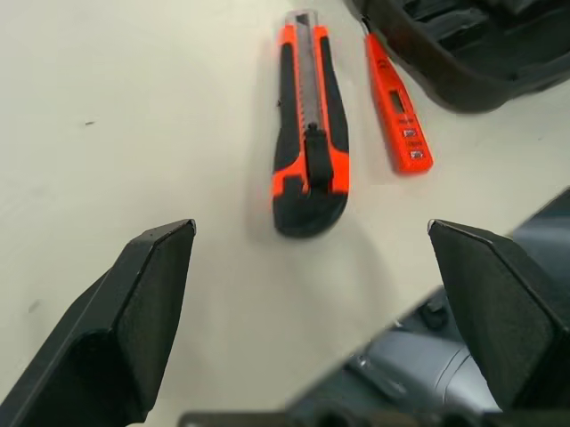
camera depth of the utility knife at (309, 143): 17 cm
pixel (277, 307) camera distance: 15 cm
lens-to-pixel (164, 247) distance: 8 cm
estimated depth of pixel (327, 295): 16 cm
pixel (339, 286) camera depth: 16 cm
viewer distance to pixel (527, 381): 6 cm
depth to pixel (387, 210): 18 cm
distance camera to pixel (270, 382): 14 cm
